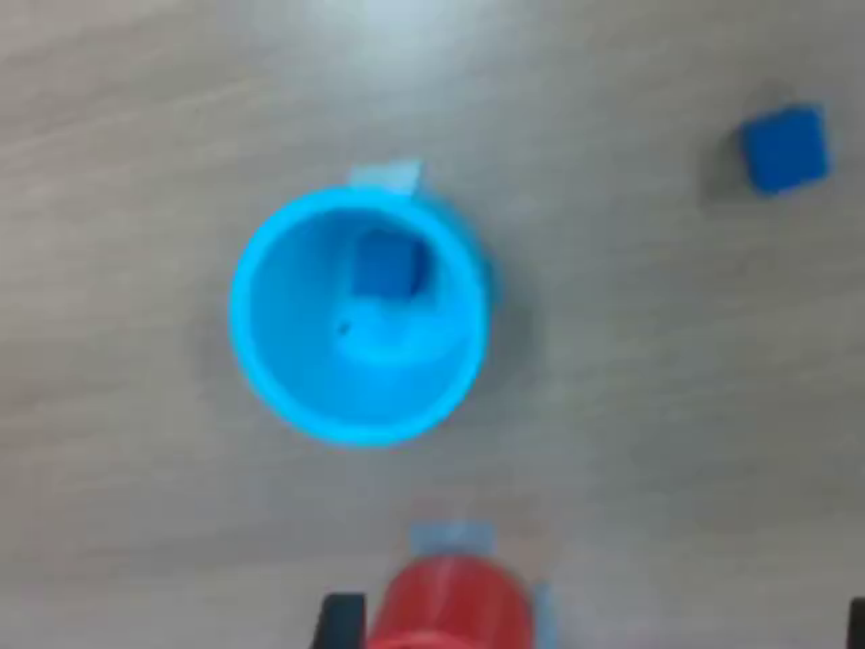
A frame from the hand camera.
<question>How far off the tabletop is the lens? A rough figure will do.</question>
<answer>362 millimetres</answer>
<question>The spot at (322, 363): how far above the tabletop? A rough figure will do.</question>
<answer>27 millimetres</answer>
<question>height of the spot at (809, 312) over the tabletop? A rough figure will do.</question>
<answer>0 millimetres</answer>
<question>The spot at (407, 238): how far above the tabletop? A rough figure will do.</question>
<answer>22 millimetres</answer>
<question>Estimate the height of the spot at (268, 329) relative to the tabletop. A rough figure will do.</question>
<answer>56 millimetres</answer>
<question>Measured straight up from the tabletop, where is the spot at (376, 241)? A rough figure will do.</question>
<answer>31 millimetres</answer>
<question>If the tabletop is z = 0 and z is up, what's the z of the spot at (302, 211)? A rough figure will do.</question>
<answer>72 millimetres</answer>
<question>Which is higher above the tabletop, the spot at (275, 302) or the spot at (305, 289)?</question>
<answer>the spot at (275, 302)</answer>
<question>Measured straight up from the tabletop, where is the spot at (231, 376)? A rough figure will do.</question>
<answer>0 millimetres</answer>
